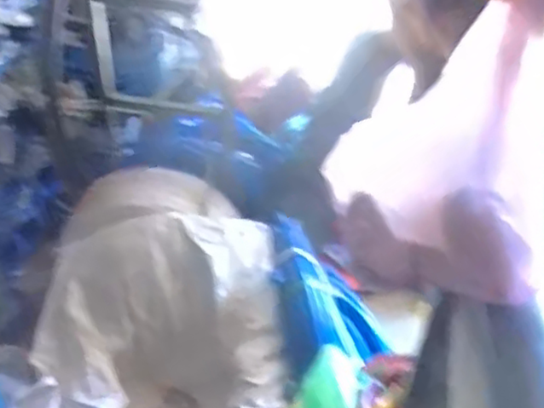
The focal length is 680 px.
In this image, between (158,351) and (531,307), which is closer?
(531,307)

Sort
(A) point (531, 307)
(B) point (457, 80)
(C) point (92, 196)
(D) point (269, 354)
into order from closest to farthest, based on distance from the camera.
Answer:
(A) point (531, 307), (B) point (457, 80), (D) point (269, 354), (C) point (92, 196)

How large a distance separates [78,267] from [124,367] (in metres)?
0.308

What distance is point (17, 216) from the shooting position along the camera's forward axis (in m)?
2.200

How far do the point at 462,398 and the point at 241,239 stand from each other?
4.388 ft

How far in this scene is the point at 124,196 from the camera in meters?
1.996

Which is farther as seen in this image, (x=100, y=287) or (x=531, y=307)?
(x=100, y=287)

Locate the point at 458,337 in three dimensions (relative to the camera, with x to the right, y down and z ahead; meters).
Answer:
(0.207, 0.150, 0.763)

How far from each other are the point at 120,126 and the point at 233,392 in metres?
1.058

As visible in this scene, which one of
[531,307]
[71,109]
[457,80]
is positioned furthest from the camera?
[71,109]

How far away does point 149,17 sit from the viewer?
8.117 ft

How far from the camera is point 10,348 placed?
5.803 ft

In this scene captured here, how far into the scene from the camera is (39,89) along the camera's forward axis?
2123 millimetres

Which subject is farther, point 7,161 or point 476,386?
point 7,161

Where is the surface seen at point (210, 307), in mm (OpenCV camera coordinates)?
(-170, 283, 1836)

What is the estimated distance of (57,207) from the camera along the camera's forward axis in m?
2.349

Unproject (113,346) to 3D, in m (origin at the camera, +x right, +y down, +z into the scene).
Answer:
(-0.440, 0.396, 1.848)

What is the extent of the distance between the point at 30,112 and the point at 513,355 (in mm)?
1845

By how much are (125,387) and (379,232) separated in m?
1.266

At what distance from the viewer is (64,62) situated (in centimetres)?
259.0

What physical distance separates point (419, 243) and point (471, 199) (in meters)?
0.083

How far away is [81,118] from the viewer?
2269mm

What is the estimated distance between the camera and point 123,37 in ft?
8.249
